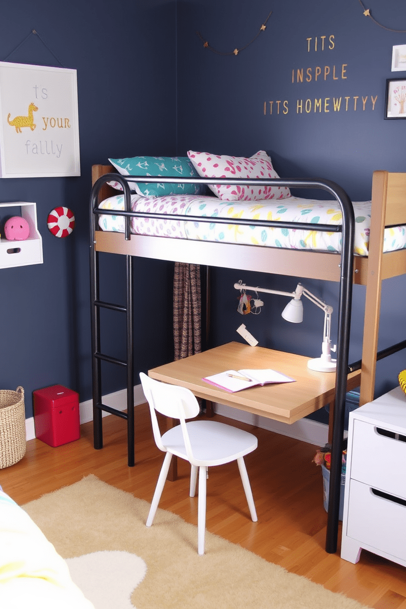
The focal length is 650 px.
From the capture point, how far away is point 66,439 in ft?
11.4

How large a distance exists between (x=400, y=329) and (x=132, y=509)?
58.5 inches

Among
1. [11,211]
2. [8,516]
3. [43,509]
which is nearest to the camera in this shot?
[8,516]

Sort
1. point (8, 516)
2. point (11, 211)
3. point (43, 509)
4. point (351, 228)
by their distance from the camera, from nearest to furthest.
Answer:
point (8, 516), point (351, 228), point (43, 509), point (11, 211)

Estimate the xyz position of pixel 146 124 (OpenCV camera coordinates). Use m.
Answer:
(-0.33, -1.04, 3.83)

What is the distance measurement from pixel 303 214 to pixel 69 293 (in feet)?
5.36

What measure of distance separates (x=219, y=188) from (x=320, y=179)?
0.82 m

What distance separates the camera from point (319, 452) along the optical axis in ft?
8.90

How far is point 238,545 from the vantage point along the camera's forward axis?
2.53m

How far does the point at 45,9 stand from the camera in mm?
3268

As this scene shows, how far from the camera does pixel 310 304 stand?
342 centimetres

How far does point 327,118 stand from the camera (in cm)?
323

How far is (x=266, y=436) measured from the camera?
3.62 meters

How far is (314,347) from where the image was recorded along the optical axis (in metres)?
3.44

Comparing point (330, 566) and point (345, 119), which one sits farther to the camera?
point (345, 119)

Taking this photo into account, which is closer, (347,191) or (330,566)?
(330,566)

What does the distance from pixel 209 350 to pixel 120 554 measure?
3.68 ft

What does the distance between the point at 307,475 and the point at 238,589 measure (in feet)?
3.22

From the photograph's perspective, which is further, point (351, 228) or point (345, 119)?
point (345, 119)

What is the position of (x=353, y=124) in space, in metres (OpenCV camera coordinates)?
(0.72, -0.85, 3.13)

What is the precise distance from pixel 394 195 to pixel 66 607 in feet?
5.54

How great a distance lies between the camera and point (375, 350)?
7.87ft

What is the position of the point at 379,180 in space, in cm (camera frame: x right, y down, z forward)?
(60, -42, 223)
